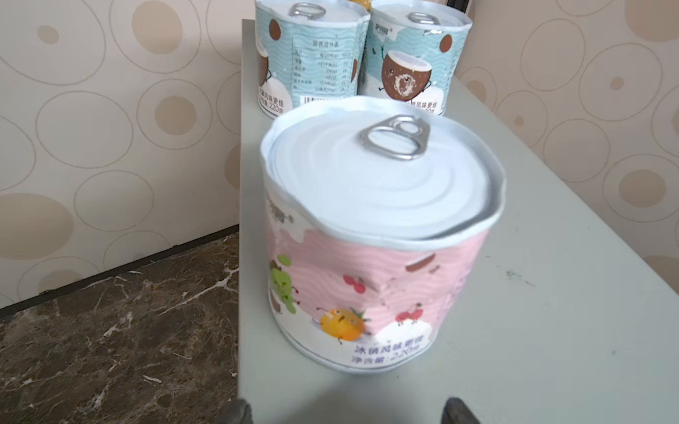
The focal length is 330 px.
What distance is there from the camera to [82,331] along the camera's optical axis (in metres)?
0.470

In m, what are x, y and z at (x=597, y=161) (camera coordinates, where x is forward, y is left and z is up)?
(0.571, -0.442, 0.079)

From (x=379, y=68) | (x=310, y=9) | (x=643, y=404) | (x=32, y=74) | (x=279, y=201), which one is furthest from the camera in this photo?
(x=32, y=74)

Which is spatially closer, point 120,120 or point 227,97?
point 120,120

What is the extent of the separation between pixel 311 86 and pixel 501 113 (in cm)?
59.1

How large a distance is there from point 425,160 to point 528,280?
9.4 cm

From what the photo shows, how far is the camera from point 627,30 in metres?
0.495

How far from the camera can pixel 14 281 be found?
0.497m

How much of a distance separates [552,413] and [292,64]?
0.685 ft

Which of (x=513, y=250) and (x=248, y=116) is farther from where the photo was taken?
(x=248, y=116)

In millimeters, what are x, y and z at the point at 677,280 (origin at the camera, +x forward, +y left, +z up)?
(524, -542, -104)

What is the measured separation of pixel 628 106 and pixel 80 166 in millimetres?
812

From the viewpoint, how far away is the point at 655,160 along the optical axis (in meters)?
0.507

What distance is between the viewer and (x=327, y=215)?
8.3 centimetres

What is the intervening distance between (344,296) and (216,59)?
0.502 m

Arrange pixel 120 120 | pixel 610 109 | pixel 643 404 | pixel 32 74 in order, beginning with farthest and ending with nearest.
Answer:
pixel 610 109, pixel 120 120, pixel 32 74, pixel 643 404

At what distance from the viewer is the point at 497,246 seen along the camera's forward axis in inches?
6.78

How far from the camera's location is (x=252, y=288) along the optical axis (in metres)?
0.136

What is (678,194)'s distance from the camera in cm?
49.8

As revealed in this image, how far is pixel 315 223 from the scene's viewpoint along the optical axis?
3.17 inches

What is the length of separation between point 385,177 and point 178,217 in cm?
59.1

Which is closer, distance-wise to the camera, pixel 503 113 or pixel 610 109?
pixel 610 109

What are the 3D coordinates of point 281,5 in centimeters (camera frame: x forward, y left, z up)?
(22.1, 3.7, 12.3)
